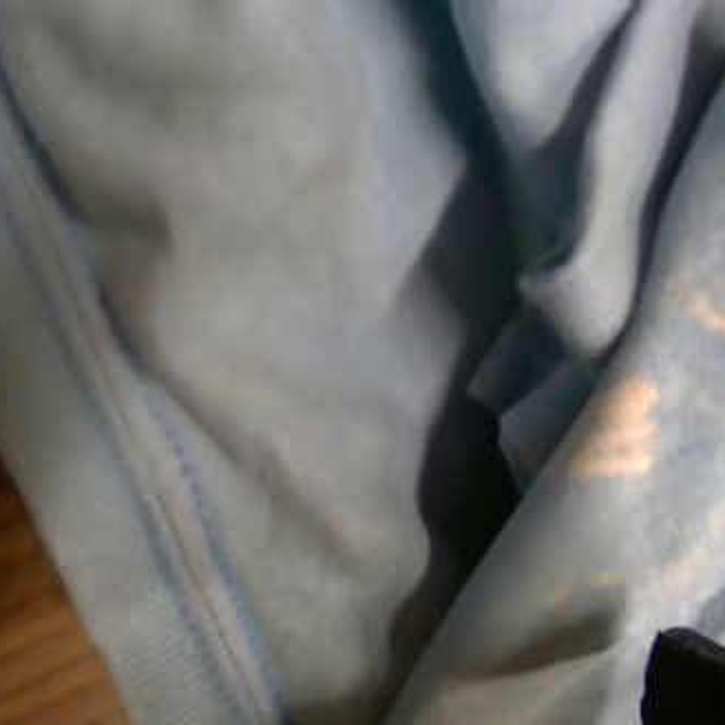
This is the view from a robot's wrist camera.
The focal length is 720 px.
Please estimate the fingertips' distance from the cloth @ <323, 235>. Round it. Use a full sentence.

Distance from the claw tips to the cloth @ <323, 235> is estimated at 0.06 m.

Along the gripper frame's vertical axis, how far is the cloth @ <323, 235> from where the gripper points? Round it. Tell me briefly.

Go 0.05 m up.

